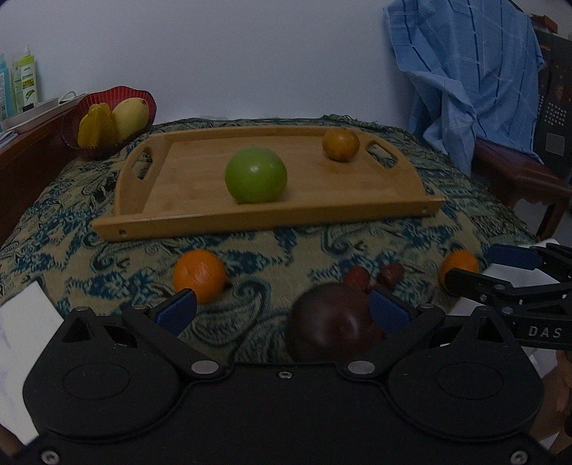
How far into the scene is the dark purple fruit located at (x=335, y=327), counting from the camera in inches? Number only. 5.7
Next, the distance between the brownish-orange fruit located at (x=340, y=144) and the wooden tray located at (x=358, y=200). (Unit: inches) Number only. 5.2
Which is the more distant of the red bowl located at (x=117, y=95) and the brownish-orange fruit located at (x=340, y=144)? red bowl
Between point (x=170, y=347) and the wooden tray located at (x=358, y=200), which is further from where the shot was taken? wooden tray located at (x=358, y=200)
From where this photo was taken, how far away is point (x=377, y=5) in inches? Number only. 21.8
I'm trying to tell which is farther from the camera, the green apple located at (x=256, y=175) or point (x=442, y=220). point (x=442, y=220)
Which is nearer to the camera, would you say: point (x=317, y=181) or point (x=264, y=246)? point (x=264, y=246)
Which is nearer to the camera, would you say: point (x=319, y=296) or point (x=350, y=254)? point (x=319, y=296)
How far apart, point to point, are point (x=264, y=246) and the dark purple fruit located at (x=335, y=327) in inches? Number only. 4.5
